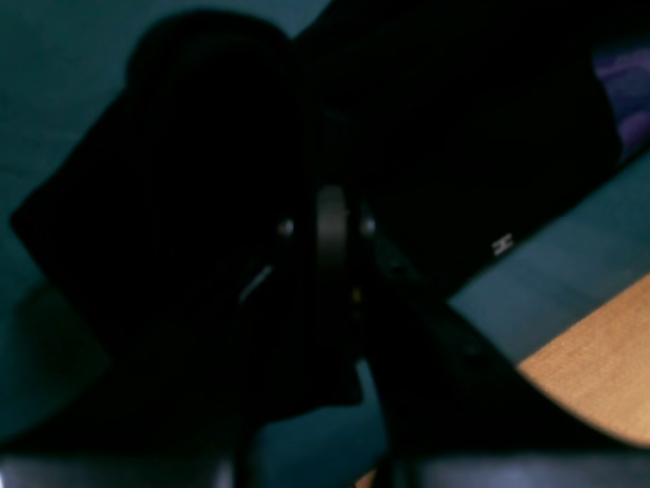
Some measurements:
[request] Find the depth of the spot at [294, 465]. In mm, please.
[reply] approximately 176mm
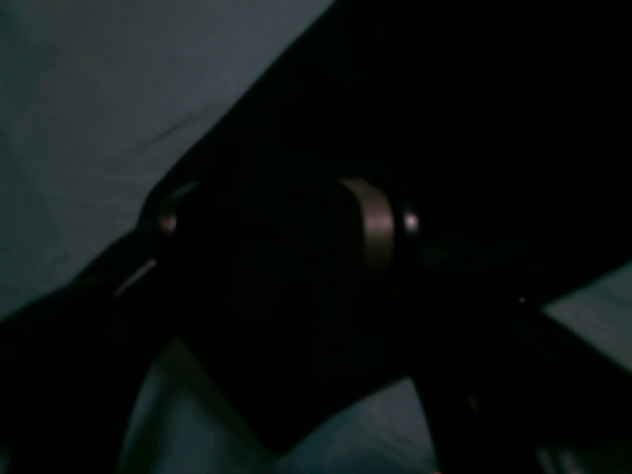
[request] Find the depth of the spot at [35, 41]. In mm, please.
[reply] approximately 221mm
